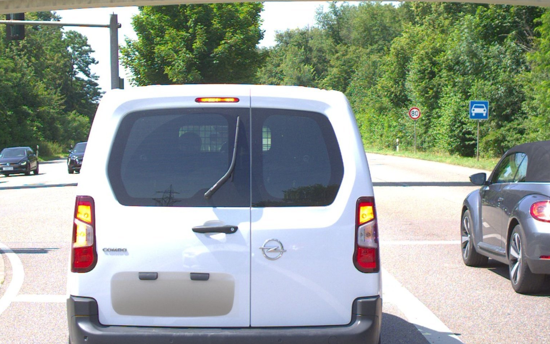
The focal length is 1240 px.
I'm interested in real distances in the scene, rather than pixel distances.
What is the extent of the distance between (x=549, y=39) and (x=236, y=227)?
48583 mm

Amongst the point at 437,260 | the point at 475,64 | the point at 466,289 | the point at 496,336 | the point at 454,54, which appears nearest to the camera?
the point at 496,336

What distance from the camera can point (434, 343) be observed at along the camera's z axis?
9145 mm

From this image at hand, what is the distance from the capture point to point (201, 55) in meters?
48.1

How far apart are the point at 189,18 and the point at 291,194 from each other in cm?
4278

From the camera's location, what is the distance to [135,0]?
1537 inches

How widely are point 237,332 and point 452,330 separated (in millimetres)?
3619

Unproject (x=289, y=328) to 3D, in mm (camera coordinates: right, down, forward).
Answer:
(78, 833, 6655)

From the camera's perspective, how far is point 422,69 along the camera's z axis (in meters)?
72.4

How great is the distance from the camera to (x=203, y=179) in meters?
6.64

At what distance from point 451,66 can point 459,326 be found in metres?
61.7

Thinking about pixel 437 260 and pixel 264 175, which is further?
pixel 437 260

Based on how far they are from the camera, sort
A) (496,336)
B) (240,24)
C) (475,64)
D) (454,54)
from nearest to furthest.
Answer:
(496,336) < (240,24) < (475,64) < (454,54)

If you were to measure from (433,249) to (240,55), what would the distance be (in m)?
32.5

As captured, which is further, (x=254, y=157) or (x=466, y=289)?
(x=466, y=289)

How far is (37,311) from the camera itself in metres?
10.8

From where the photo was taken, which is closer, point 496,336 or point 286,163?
point 286,163

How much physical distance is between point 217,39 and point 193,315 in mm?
42682

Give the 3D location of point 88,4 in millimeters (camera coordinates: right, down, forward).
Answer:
(-5966, -5330, 39484)

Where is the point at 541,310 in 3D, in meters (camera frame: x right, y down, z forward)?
(2.35, 1.22, 10.96)

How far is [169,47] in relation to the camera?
4820cm

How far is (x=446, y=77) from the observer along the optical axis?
229ft

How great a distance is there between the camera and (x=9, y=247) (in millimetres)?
17001
